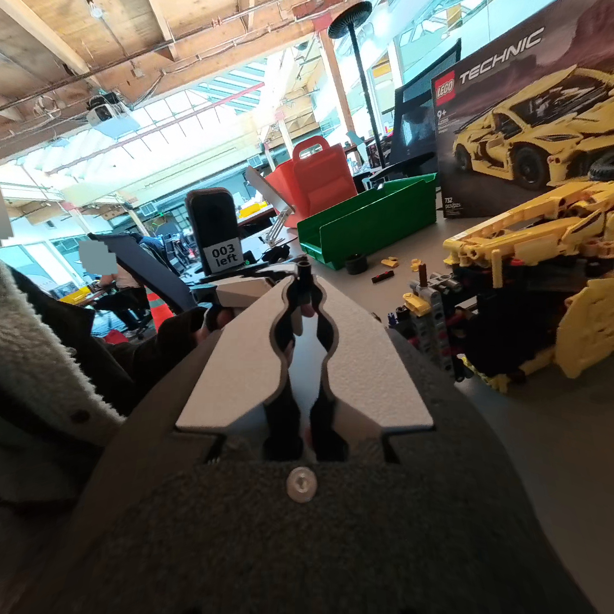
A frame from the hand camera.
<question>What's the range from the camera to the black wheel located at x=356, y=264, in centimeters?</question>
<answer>49.7 centimeters or so.</answer>
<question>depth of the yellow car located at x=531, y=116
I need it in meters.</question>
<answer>The yellow car located at x=531, y=116 sits about 0.381 meters away.</answer>
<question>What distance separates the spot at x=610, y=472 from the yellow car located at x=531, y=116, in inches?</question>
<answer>About 18.7 inches, straight-line.</answer>
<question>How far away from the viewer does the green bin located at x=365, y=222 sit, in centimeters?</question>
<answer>Maybe 53.9 centimeters.</answer>
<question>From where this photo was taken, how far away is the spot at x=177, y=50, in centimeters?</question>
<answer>The spot at x=177, y=50 sits about 399.6 centimeters away.</answer>
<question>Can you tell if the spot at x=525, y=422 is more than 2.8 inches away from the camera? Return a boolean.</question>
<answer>True</answer>
